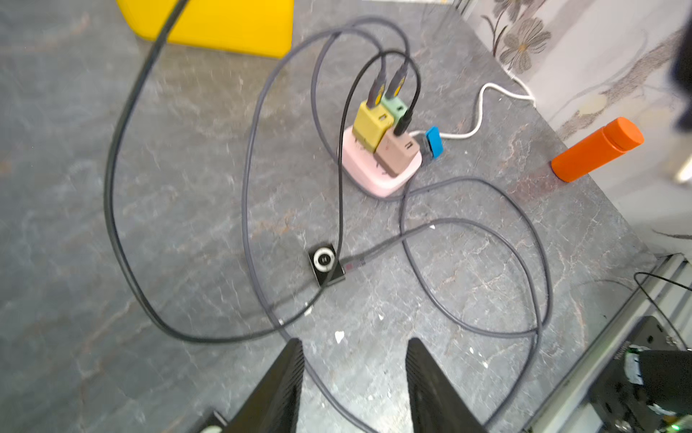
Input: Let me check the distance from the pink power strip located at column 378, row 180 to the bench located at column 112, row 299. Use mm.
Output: 275 mm
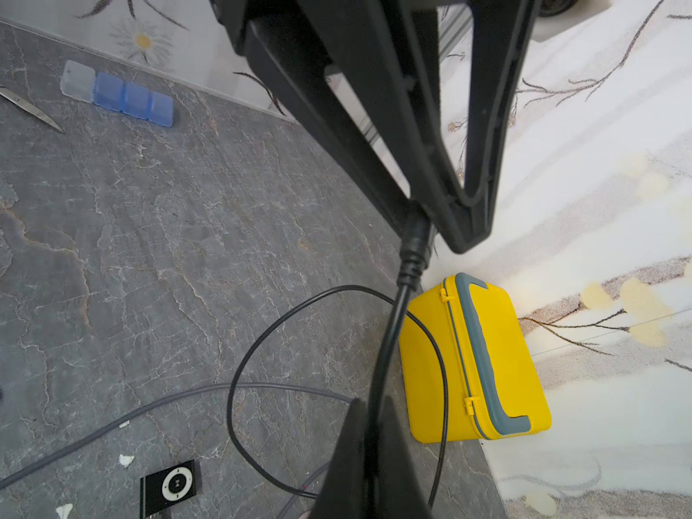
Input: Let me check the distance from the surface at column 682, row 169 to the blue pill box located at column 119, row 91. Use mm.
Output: 772 mm
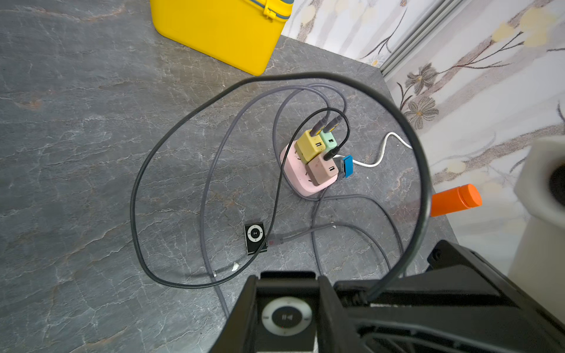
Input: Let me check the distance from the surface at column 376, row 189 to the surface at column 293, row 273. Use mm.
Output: 439 mm
